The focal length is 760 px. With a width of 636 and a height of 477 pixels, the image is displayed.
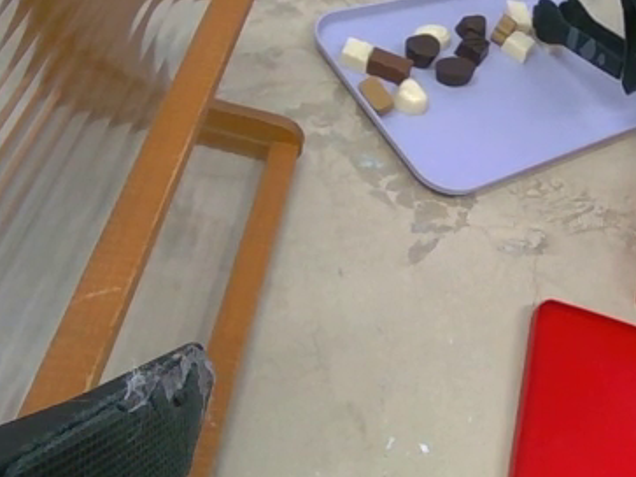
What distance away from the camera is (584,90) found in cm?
69.5

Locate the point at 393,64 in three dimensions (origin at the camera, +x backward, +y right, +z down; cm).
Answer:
(-64.4, 6.6, -14.9)

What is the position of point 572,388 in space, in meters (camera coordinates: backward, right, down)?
(-0.498, 0.175, 0.104)

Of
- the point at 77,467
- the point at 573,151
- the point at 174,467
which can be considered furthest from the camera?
the point at 573,151

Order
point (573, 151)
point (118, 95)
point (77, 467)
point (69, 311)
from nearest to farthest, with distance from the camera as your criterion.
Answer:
point (77, 467) → point (69, 311) → point (118, 95) → point (573, 151)

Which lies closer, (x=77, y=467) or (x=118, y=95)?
(x=77, y=467)

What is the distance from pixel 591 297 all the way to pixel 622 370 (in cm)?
6.7

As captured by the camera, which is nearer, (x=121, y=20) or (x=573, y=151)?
(x=121, y=20)

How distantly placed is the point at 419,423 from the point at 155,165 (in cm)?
23.1

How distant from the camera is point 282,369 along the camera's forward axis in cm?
48.8

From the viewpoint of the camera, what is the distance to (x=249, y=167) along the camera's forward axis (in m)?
0.578

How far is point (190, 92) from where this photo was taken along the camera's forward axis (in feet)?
1.296

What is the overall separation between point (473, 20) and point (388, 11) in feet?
0.271

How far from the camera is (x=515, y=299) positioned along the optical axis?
543 mm

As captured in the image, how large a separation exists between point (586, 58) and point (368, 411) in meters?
0.399

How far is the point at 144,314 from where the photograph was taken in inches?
19.59

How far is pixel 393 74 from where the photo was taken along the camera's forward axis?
645 mm

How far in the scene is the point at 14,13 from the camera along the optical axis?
1.681 ft

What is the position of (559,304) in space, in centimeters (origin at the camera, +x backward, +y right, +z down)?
(-53.2, 17.7, 4.8)

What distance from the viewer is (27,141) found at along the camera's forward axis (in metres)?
0.549

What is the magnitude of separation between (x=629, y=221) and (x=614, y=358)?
14.7cm

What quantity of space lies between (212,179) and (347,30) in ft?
0.702

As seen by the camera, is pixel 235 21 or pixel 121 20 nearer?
pixel 235 21
